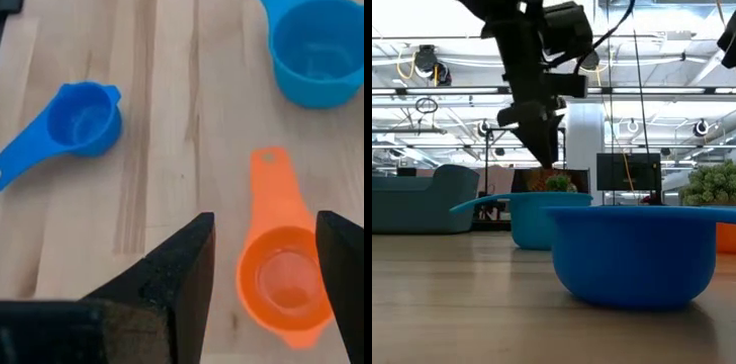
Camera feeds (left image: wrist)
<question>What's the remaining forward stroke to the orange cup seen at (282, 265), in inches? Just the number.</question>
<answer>5.1</answer>
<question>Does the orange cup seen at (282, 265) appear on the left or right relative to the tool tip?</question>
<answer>right</answer>
